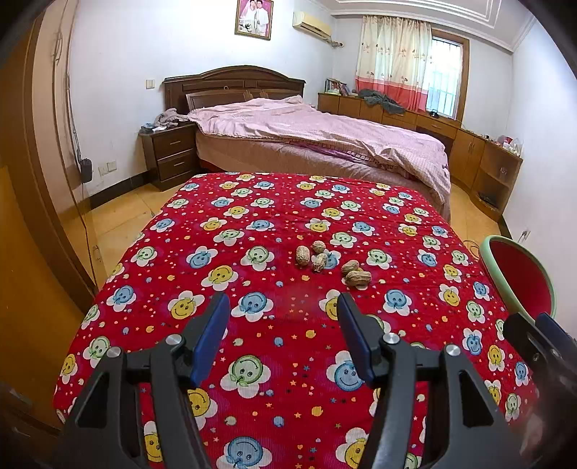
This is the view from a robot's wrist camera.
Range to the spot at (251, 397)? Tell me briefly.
Depth: 142 mm.
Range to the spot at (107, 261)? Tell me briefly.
Depth: 986 mm.
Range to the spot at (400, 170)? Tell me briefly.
Depth: 874 mm.
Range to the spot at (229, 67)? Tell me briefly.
Depth: 1807 mm.
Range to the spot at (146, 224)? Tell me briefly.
Depth: 1290 mm.
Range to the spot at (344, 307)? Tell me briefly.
Depth: 104 mm.
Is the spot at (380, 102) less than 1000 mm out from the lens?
no
